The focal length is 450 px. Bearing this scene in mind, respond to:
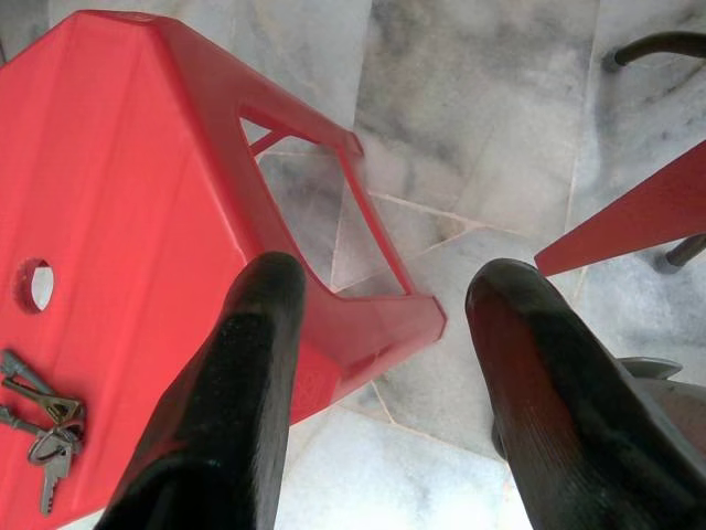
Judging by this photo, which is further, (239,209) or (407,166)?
(407,166)

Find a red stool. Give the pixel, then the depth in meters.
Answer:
(131, 199), 0.232 meters

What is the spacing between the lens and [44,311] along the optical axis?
9.70 inches

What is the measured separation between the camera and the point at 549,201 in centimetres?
60.0

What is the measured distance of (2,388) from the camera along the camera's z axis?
0.25 metres

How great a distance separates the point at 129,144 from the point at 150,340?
10.3 cm

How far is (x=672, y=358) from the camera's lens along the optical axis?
1.868 ft

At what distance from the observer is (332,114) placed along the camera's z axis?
0.67m

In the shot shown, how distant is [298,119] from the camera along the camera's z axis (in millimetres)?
427

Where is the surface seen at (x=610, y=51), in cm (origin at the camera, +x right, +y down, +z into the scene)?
(33.3, -28.0, 57.7)

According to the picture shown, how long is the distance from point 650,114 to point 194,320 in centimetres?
61.8

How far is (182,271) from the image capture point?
0.22 meters

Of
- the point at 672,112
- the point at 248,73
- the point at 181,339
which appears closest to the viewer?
the point at 181,339

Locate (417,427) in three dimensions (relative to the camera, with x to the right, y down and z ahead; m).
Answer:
(0.089, 0.233, 0.639)

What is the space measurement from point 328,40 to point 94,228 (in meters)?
0.55

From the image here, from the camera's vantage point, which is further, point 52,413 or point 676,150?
point 676,150

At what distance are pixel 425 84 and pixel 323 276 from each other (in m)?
0.32

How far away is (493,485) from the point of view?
2.020 feet
